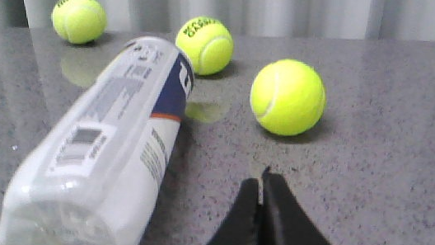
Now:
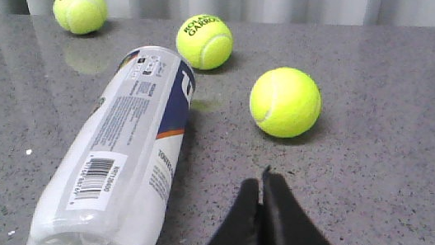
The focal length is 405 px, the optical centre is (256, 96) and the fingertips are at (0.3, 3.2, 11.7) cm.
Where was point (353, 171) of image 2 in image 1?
[361, 169]
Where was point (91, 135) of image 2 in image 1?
[80, 109]
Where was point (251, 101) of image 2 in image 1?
[252, 98]
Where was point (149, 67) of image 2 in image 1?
[145, 54]
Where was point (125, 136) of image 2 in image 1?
[116, 111]
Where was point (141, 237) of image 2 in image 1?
[128, 214]
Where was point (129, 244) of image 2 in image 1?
[114, 219]
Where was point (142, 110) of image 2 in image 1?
[135, 89]
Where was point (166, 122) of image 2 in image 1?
[161, 104]
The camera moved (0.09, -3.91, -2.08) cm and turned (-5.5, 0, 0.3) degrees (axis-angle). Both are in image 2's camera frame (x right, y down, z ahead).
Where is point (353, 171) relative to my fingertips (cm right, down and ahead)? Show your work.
Same point in image 1: (361, 169)
Lens distortion: small
Corrected for the turn = (361, 169) rotated by (5.5, 0, -0.3) degrees = (360, 129)
Parallax in y = 129 - 171 = -42 px
Pixels from centre = 129 - 96 = 33 px
Depth = (focal length · move down - pixels from centre · move ahead) / parallax = (405 · (-3.91) - 33 · (-2.08)) / (-42) = (-1583.55 - (-68.64)) / (-42) = -1514.91 / (-42) = 36.1 cm
Right of the camera = (x - centre x) · depth / focal length = (353 - 256) · 36.1 / 405 = 8.6 cm
Down from the camera = (y - centre y) · depth / focal length = (171 - 96) · 36.1 / 405 = 6.7 cm
From the fingertips = (right, down, depth) - fingertips = (8.6, 6.7, 36.1) - (0.3, 3.2, 11.7) = (8.3, 3.5, 24.4) cm
Between the fingers? no
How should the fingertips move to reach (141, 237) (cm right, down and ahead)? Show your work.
Same point in image 1: (128, 214)
Lens distortion: small
Corrected for the turn = (128, 214) rotated by (5.5, 0, -0.3) degrees = (131, 173)
Parallax in y = 173 - 237 = -64 px
Pixels from centre = 173 - 96 = 77 px
Depth = (focal length · move down - pixels from centre · move ahead) / parallax = (405 · (-3.91) - 77 · (-2.08)) / (-64) = (-1583.55 - (-160.16)) / (-64) = -1423.39 / (-64) = 22.2 cm
Right of the camera = (x - centre x) · depth / focal length = (141 - 256) · 22.2 / 405 = -6.3 cm
Down from the camera = (y - centre y) · depth / focal length = (237 - 96) · 22.2 / 405 = 7.7 cm
From the fingertips = (right, down, depth) - fingertips = (-6.3, 7.7, 22.2) - (0.3, 3.2, 11.7) = (-6.6, 4.5, 10.5) cm
Between the fingers? no
